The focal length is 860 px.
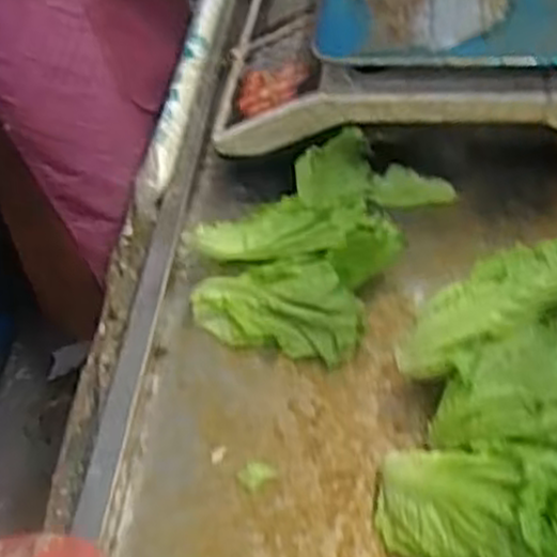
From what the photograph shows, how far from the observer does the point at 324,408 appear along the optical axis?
1.791ft

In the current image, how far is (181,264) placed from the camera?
0.64 meters

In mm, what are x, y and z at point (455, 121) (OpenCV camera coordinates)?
(136, -121, 648)

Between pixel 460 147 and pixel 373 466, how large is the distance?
0.28 m

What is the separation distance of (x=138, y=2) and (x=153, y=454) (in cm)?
63.5

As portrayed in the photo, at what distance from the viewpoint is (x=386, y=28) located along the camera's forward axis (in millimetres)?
679

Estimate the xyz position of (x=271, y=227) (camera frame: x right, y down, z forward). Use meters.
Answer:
(-0.005, -0.038, 0.631)

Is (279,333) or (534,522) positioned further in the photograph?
(279,333)

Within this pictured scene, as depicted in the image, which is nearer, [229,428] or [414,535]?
[414,535]

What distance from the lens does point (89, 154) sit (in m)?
1.03

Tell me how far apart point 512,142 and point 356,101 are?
127 millimetres

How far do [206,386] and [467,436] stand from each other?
0.588ft

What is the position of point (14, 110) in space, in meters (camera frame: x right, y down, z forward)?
(-0.305, -0.195, 0.999)

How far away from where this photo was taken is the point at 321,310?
1.881 feet

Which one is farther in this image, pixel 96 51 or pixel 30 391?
pixel 30 391

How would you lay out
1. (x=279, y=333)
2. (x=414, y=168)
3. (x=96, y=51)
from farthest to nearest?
(x=96, y=51) > (x=414, y=168) > (x=279, y=333)

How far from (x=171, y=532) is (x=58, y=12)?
0.64 m

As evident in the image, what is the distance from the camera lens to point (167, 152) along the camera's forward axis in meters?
0.69

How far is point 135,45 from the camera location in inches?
41.21

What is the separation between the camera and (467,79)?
63.1 cm

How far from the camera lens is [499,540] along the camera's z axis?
425mm

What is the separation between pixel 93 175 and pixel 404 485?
2.245 feet

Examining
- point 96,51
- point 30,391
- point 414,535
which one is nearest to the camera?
point 414,535
